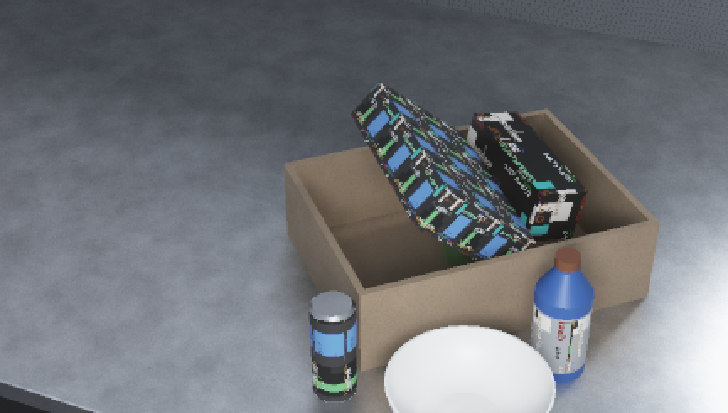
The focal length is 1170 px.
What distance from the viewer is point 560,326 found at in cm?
135.6

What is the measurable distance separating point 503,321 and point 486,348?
0.071 m

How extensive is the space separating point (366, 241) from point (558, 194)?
0.973ft

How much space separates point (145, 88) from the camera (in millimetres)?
2001

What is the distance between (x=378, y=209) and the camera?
1.677 meters

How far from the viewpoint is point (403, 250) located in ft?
5.306

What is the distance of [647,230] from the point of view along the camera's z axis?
4.811 ft

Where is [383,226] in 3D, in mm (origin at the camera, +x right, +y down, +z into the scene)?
(28, 29, 1662)

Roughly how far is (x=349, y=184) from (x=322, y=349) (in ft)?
1.180

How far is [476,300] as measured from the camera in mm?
1428

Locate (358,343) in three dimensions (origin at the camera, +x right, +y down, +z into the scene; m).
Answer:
(-0.007, 0.164, 1.407)

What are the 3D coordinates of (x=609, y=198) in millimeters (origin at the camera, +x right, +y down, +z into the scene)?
(326, -11, 1558)

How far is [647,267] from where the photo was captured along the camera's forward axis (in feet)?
4.937

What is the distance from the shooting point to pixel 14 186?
1761mm

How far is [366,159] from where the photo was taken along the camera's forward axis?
5.314ft
